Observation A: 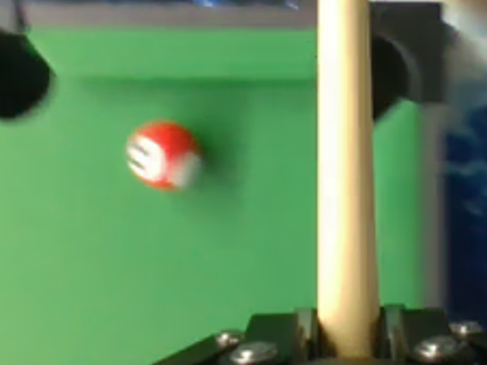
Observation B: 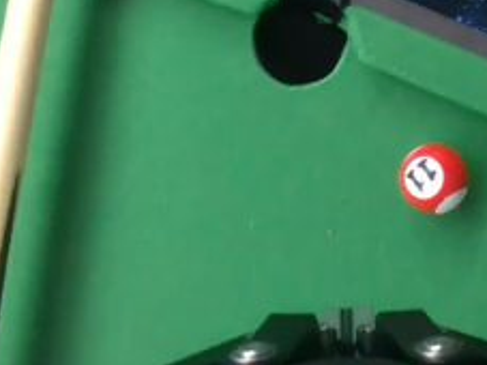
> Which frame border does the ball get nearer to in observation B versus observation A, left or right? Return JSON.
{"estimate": "right"}
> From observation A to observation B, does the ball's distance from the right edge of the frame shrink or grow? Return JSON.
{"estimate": "shrink"}
